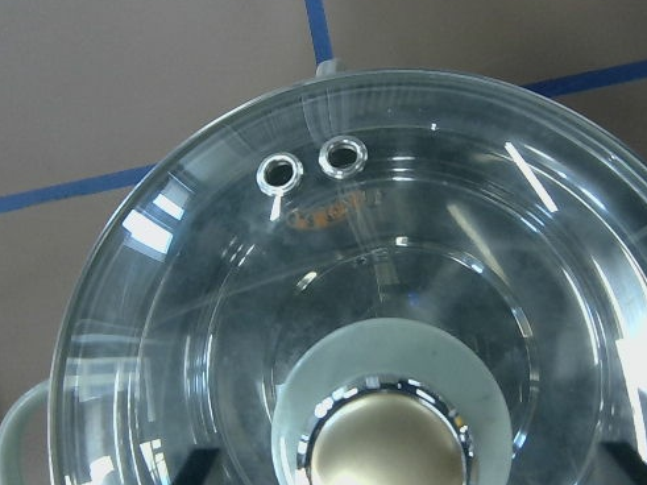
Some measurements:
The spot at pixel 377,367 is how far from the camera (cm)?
Approximately 16.1cm
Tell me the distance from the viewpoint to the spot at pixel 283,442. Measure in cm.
Approximately 16.4cm
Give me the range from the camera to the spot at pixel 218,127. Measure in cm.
Approximately 21.6cm
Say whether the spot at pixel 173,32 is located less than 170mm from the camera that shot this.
No
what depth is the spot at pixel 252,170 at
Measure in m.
Approximately 0.225m
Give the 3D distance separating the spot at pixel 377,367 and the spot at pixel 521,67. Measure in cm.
Approximately 24.1cm
